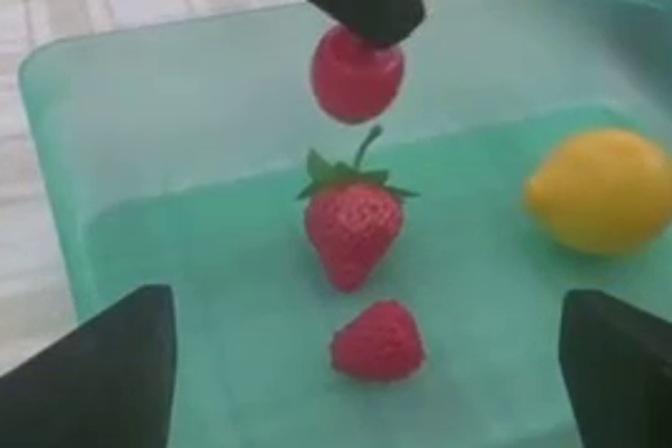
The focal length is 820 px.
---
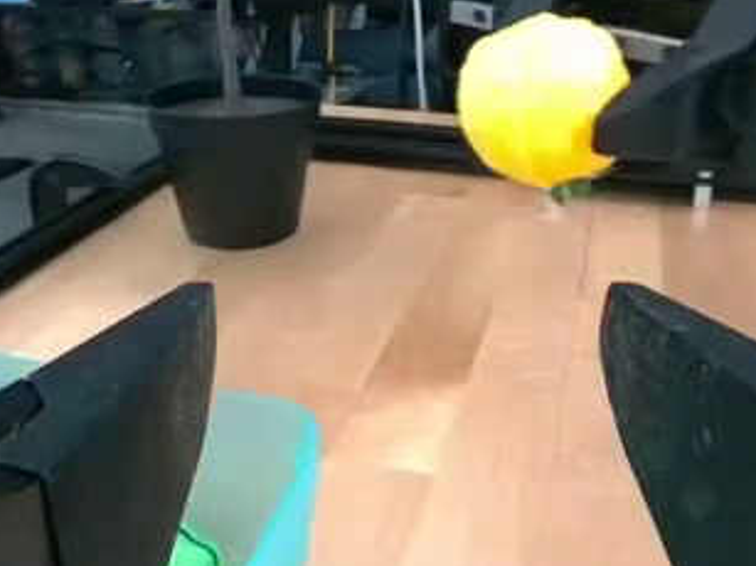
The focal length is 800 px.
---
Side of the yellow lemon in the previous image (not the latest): right.
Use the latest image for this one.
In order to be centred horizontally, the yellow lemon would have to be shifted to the left.
